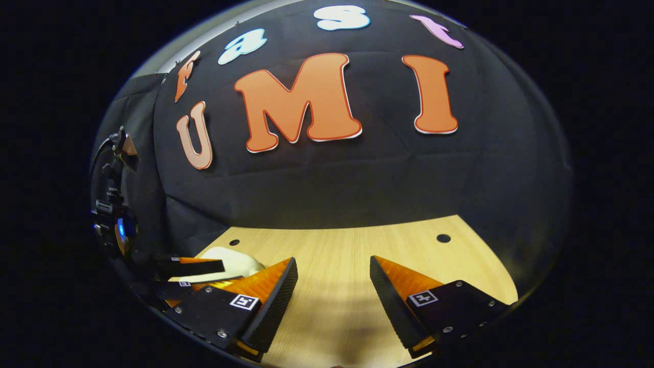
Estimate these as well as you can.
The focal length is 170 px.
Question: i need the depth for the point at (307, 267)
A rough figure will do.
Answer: ~427mm

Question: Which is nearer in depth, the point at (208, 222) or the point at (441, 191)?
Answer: the point at (441, 191)

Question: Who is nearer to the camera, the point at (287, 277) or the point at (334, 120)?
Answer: the point at (287, 277)

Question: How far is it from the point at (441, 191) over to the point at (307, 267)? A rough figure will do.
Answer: ~496mm

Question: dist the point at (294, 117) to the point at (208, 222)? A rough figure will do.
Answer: ~713mm

